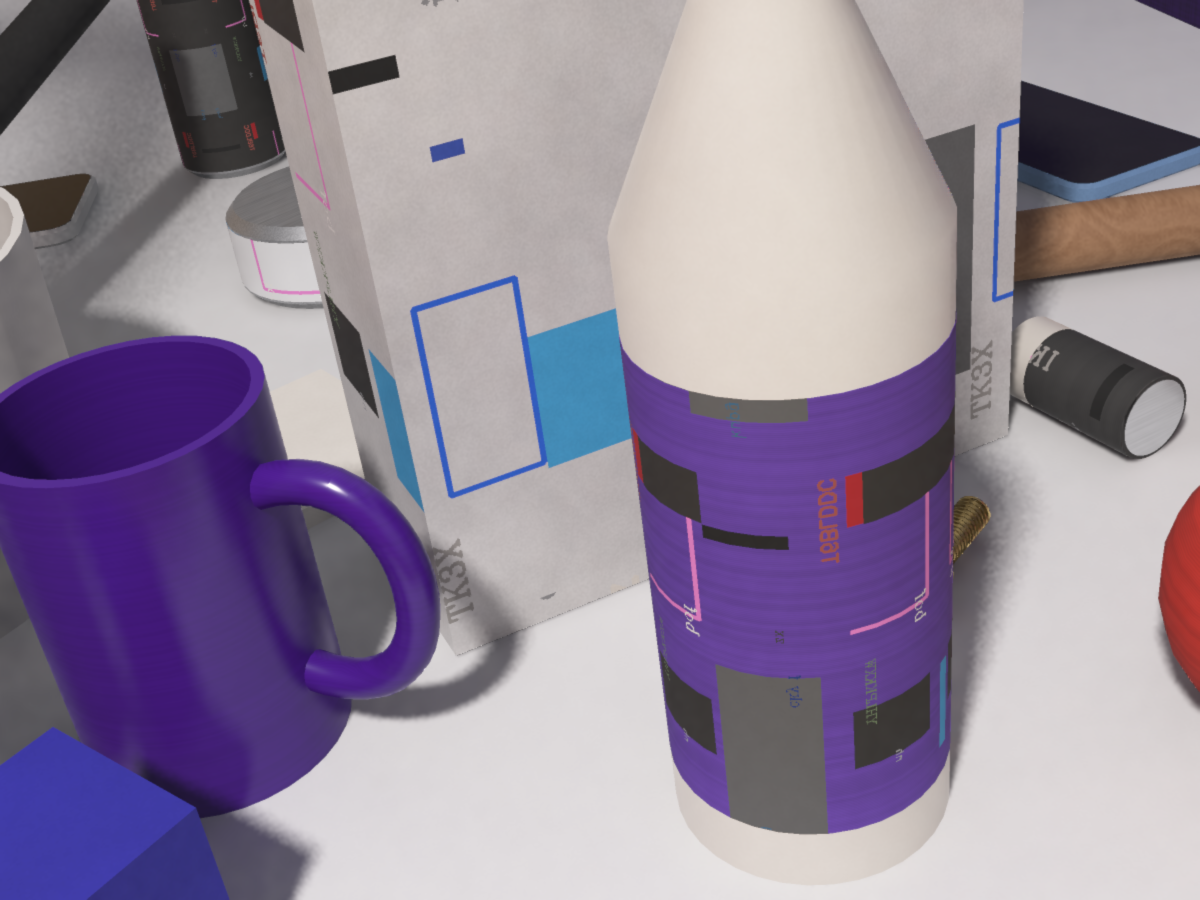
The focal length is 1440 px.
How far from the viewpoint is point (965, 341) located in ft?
1.34

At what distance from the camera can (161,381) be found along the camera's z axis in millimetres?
347

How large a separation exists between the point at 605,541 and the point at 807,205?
0.17 m

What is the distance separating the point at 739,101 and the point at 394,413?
14.7cm

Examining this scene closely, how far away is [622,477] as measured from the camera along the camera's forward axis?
0.38 metres

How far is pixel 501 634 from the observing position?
0.38 metres

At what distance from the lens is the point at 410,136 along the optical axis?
12.16 inches

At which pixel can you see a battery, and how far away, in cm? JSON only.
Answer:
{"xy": [1095, 387], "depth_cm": 41.2}

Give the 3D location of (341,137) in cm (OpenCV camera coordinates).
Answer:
(-5.4, -6.6, 30.3)

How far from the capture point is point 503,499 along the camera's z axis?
14.21 inches

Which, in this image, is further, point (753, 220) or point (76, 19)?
point (76, 19)

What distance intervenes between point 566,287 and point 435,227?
0.123 feet

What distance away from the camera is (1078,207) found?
0.51m

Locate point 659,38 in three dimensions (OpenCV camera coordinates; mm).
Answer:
(13, -93, 325)

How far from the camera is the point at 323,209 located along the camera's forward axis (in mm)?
343

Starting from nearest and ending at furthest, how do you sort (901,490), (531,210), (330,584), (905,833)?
(901,490) → (905,833) → (531,210) → (330,584)

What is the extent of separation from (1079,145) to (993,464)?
23.5 cm

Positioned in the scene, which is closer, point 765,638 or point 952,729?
point 765,638
